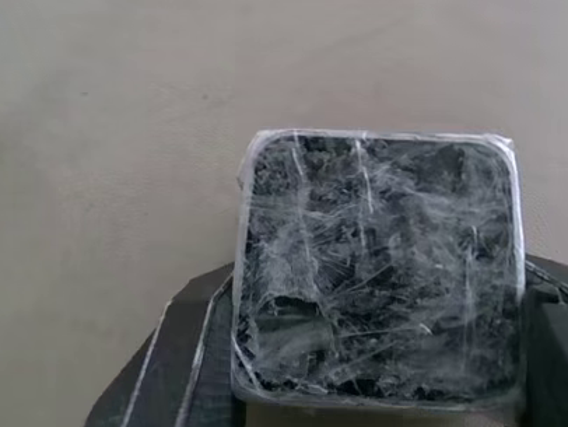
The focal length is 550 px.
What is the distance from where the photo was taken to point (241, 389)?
77 mm

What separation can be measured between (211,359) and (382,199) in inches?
1.33

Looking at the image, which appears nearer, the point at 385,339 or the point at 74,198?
the point at 385,339

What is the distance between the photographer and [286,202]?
0.281ft

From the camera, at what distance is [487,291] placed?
0.248 ft

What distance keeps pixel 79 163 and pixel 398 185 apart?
0.07 metres

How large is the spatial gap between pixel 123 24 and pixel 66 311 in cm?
7.0

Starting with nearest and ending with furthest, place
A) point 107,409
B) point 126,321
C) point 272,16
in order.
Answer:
point 107,409, point 126,321, point 272,16

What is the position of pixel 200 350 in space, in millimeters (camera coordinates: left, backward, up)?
(11, -74, -18)

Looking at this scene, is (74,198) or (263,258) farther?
(74,198)

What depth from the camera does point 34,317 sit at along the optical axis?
0.11 metres

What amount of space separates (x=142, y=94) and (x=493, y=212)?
0.274 feet

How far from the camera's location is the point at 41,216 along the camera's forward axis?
11.6 centimetres

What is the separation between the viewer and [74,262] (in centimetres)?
11.1

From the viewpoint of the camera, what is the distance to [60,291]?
0.357 feet

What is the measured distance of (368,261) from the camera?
0.265ft

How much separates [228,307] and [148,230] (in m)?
0.04

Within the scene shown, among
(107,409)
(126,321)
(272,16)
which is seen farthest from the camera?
(272,16)

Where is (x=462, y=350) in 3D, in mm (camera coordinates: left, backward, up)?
(-24, -73, -19)

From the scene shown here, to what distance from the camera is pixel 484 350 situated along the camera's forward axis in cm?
7.3

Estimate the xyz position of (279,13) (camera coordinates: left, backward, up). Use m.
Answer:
(0.001, -0.139, 0.049)

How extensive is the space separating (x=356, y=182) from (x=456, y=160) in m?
0.02

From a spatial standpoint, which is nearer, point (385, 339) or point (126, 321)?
point (385, 339)
